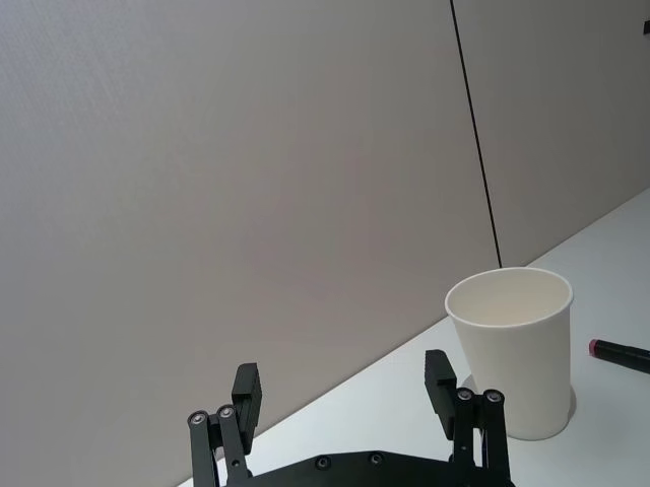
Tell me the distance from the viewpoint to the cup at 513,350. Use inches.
Roughly 11 in from the viewpoint.
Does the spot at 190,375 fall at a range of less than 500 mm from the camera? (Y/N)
Y.
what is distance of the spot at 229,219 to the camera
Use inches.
I'd say 14 in.
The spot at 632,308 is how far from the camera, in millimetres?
The camera is 411 mm from the spot at 632,308.
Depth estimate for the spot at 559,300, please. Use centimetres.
It's roughly 29 cm from the lens.
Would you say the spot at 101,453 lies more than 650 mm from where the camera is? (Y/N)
N.
